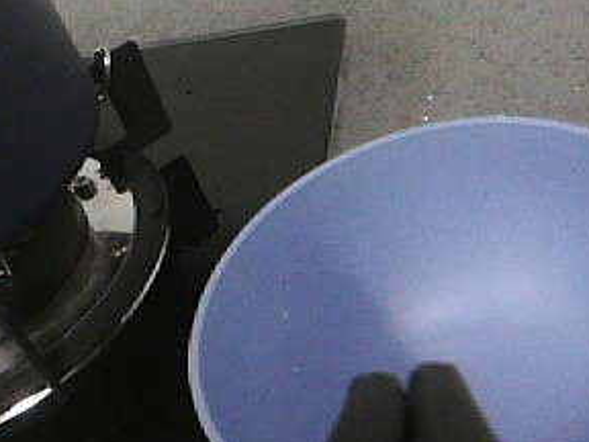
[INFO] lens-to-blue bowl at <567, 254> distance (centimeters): 34
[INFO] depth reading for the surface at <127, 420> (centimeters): 37
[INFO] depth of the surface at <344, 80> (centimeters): 50
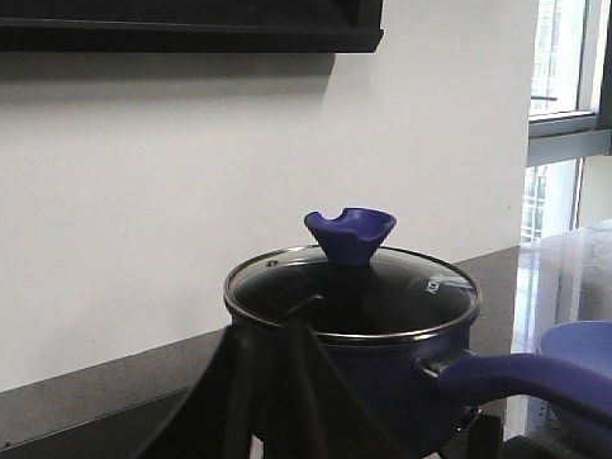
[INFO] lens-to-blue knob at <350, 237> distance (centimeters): 39
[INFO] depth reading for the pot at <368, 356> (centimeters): 35
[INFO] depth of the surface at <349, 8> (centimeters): 61
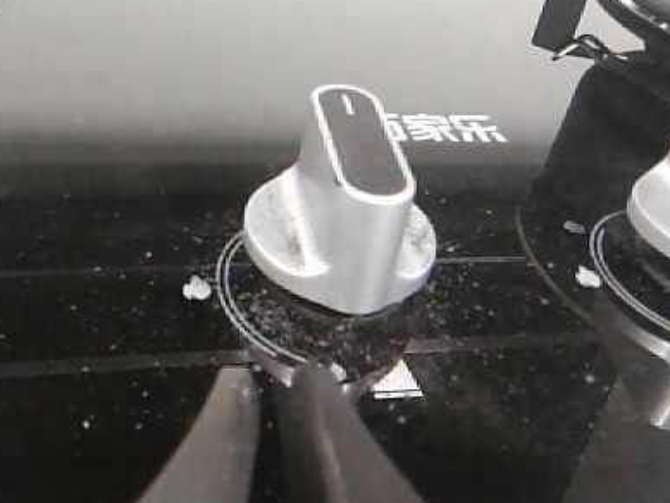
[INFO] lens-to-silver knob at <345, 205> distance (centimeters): 16
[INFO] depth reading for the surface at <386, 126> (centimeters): 18
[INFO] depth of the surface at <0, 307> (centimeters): 18
